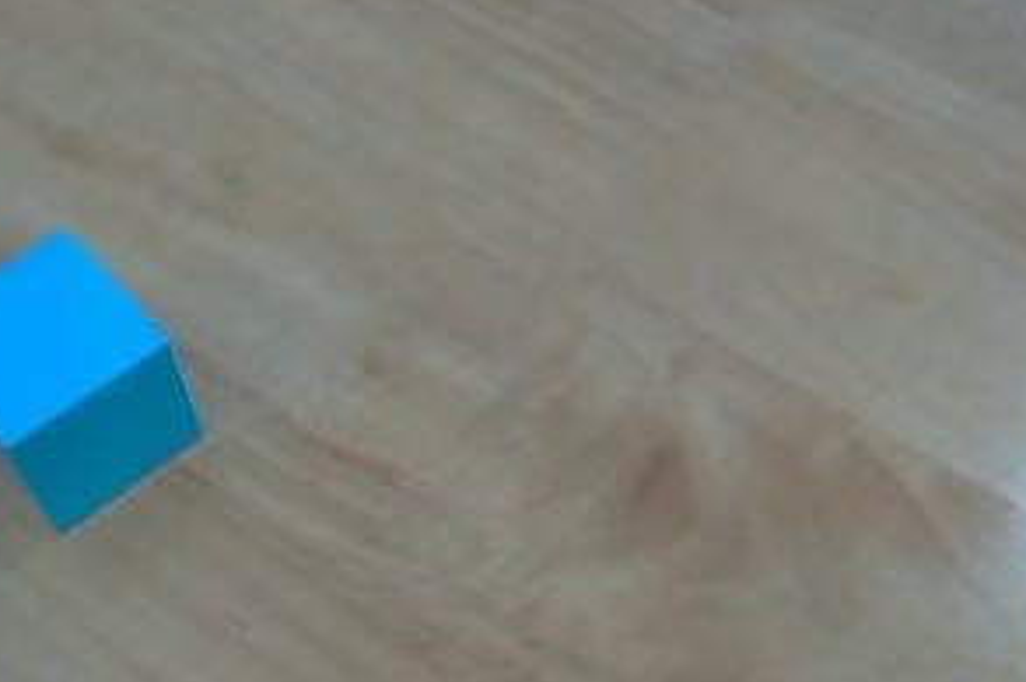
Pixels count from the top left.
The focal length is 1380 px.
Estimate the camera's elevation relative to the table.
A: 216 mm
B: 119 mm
A: 216 mm

